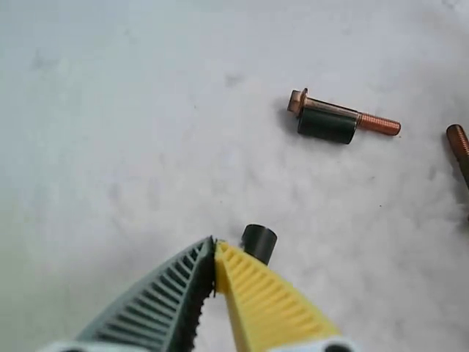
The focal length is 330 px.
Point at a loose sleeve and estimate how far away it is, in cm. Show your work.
Pixel: (258, 242)
Opposite edges: (241, 236), (273, 249)
Size in the image = sqrt((273 - 241)**2 + (249 - 236)**2) = 35 px
Real size ~ 1.7 cm
Depth = focal length * real size / size in the image = 330 * 1.7 / 35 = 16.0 cm
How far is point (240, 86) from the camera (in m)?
0.226
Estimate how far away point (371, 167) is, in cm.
19.5
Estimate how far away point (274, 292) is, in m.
0.100
